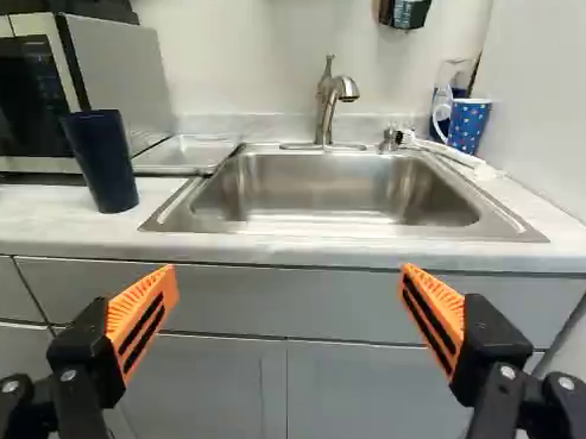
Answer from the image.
[request] If the blue spotted cup at (471, 113) were nudged slightly to the right from the camera's view, would the blue spotted cup at (471, 113) and the dark cup at (96, 136) end up further apart or closer together?
[reply] further apart
[request] Which side of the photo is the microwave at (27, 70) on, left or right?
[reply] left
[request] Suppose the frame were flipped horizontally; would the blue spotted cup at (471, 113) then be rightward of the dark cup at (96, 136)?
[reply] no
[request] When painting this scene from back to front, would the dark cup at (96, 136) be painted after the blue spotted cup at (471, 113)?
[reply] yes
